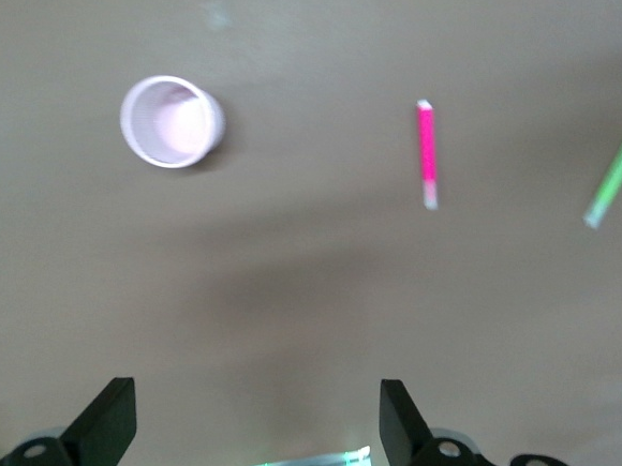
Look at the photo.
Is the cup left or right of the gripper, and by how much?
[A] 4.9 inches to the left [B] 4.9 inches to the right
A

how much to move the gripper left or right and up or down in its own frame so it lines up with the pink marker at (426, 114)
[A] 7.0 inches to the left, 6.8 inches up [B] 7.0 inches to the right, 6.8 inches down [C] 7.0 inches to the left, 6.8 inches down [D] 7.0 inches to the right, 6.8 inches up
D

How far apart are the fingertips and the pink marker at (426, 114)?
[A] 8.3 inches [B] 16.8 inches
B

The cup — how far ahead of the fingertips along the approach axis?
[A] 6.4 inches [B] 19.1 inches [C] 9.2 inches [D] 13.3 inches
D

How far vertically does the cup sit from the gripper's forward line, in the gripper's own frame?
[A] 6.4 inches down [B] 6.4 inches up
B

